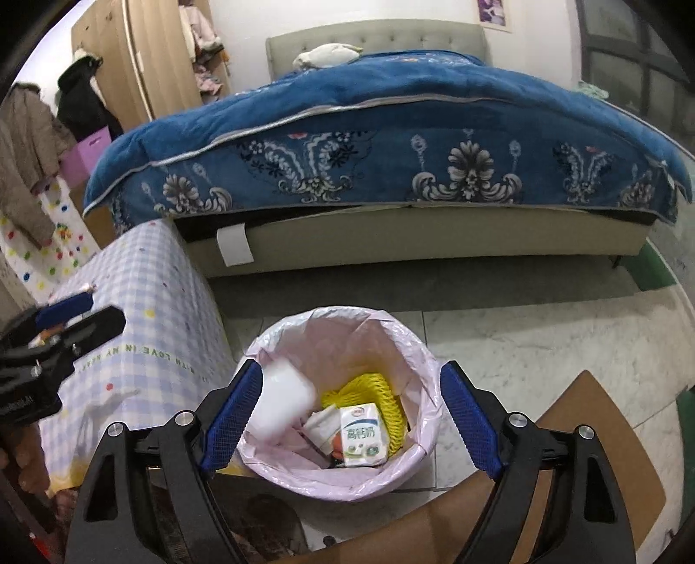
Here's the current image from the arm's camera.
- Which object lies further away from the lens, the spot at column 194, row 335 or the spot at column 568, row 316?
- It would be the spot at column 568, row 316.
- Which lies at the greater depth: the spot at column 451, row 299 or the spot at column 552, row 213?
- the spot at column 451, row 299
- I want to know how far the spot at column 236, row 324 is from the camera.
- Estimated at 751 millimeters.
